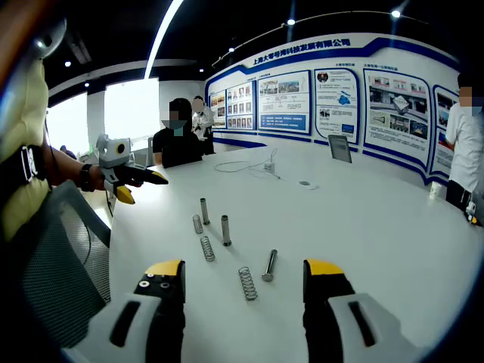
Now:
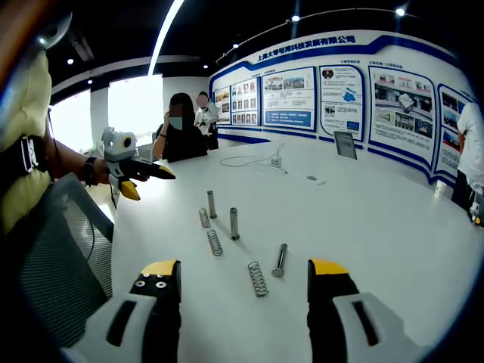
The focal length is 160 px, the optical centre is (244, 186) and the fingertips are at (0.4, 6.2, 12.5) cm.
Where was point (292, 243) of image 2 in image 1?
[282, 248]
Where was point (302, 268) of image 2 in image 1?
[291, 273]
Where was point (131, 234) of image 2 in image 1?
[128, 238]
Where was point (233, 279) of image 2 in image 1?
[224, 283]
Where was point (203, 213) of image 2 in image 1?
[197, 220]
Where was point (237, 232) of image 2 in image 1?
[229, 238]
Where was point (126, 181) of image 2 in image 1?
[121, 186]
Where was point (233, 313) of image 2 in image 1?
[225, 316]
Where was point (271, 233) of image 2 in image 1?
[261, 238]
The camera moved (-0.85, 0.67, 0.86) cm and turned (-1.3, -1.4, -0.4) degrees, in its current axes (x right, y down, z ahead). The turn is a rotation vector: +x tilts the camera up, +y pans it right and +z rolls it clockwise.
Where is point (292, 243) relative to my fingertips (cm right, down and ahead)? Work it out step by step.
Same point in image 1: (282, 248)
Lens distortion: small
Without the rotation = (282, 248) rotated by (1.3, 1.4, 0.4) degrees = (285, 244)
Shift in x = 285 - 292 = -7 px, too small to triangulate
Depth by eye ≈ 24.7 cm
Right of the camera ≈ 7.9 cm
Down from the camera ≈ 9.5 cm
Offset = (right, down, depth) - fingertips = (7.9, 9.5, 24.7) - (0.4, 6.2, 12.5) = (7.5, 3.3, 12.2) cm
Would the fingertips close on that exact spot? no
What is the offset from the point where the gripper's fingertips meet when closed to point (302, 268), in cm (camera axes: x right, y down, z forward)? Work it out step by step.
Same point in image 1: (291, 273)
Lens distortion: too large to triangulate
Depth by eye ≈ 19.7 cm
Right of the camera ≈ 8.2 cm
Down from the camera ≈ 11.8 cm
Offset = (right, down, depth) - fingertips = (8.2, 11.8, 19.7) - (0.4, 6.2, 12.5) = (7.8, 5.6, 7.2) cm
Would the fingertips close on that exact spot? no
